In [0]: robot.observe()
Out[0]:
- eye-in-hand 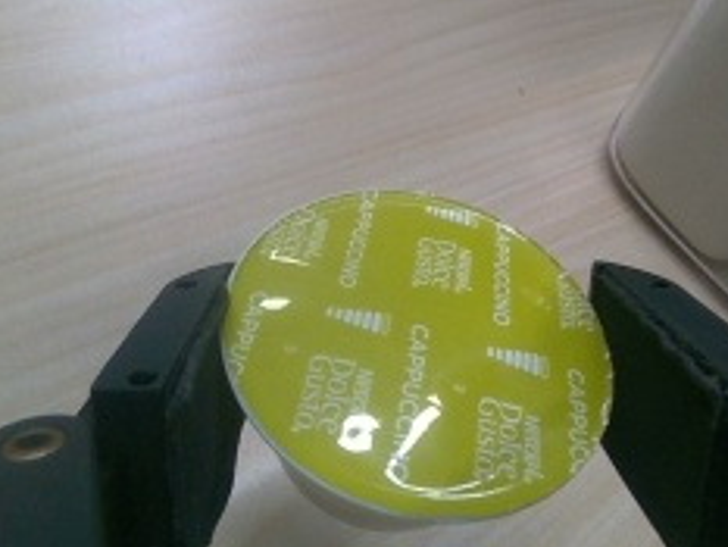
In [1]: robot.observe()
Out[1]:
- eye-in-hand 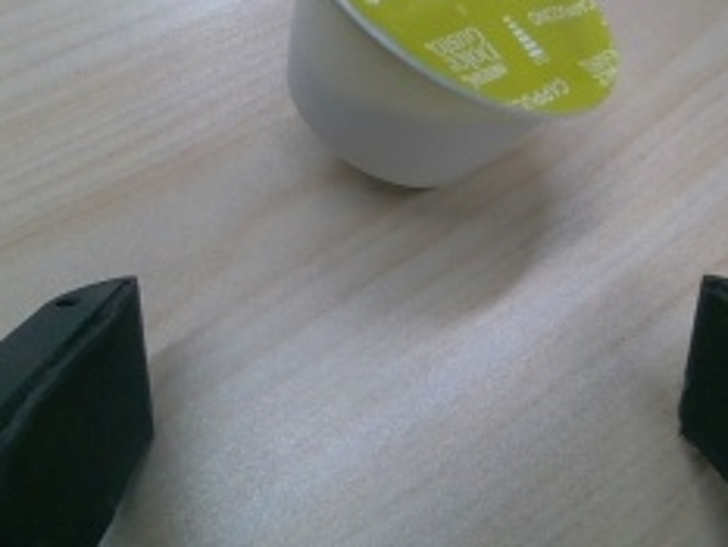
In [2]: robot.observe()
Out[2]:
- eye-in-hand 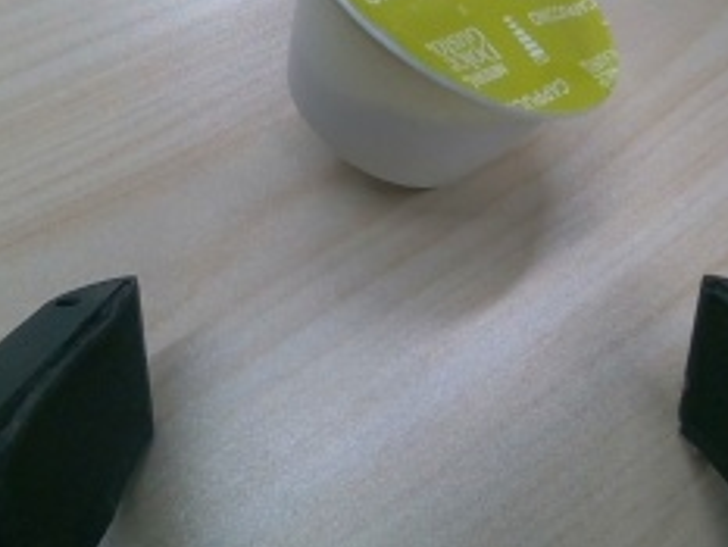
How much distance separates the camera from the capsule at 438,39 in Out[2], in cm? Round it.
about 9 centimetres

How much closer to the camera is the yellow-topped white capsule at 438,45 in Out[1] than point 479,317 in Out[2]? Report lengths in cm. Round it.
2 centimetres

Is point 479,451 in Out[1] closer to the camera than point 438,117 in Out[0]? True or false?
true

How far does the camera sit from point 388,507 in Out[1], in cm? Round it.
about 10 centimetres

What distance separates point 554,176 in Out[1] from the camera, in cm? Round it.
about 12 centimetres

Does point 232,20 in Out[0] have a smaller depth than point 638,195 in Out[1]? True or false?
false

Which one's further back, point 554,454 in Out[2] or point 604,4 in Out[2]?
point 604,4 in Out[2]

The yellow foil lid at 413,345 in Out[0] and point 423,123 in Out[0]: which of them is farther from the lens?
point 423,123 in Out[0]

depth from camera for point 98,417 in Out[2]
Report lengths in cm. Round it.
about 7 centimetres

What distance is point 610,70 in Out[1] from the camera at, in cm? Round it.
about 10 centimetres

